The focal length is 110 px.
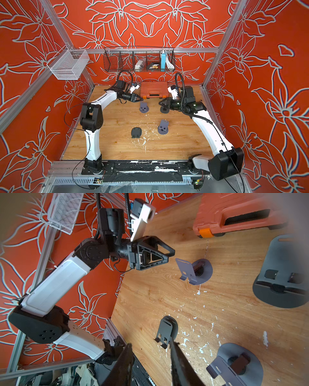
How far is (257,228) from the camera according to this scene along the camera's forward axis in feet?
0.915

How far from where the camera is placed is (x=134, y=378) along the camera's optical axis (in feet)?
1.575

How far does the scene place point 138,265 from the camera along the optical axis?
11.67 inches

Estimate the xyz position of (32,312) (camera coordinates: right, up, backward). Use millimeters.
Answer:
(-312, -62, -284)

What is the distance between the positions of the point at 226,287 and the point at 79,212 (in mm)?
786

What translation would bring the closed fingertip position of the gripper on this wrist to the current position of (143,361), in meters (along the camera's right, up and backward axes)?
(-0.033, -0.248, -0.368)

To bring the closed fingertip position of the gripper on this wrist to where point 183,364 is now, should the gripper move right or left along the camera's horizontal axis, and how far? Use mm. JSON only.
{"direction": "right", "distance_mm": 20}

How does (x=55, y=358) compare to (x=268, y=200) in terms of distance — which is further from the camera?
(x=55, y=358)

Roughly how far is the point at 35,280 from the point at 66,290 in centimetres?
39.5

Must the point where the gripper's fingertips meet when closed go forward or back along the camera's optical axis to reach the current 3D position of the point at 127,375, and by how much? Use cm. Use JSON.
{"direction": "back", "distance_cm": 1.8}

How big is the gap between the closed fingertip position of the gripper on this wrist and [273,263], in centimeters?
24.6

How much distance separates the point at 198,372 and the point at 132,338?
337mm

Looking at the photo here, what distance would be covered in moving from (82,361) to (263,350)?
3.131 ft

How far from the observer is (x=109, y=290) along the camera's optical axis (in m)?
0.790

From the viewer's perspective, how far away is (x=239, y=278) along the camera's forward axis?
0.935 feet

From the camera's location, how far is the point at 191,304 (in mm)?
363

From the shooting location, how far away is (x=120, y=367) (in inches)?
2.67

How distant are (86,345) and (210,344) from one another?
43.5 centimetres

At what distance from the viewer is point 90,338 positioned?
1.427ft

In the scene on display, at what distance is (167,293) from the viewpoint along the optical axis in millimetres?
453

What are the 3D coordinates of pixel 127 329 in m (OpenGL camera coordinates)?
(-0.135, -0.221, -0.608)

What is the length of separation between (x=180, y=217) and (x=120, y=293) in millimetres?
562

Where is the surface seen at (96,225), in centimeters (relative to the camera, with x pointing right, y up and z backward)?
(-33.8, 35.8, -66.6)

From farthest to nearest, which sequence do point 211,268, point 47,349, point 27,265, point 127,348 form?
point 47,349
point 27,265
point 211,268
point 127,348

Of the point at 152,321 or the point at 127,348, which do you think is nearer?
the point at 127,348

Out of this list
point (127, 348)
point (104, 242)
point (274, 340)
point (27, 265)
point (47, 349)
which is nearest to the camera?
point (127, 348)

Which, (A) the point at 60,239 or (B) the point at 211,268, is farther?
(A) the point at 60,239
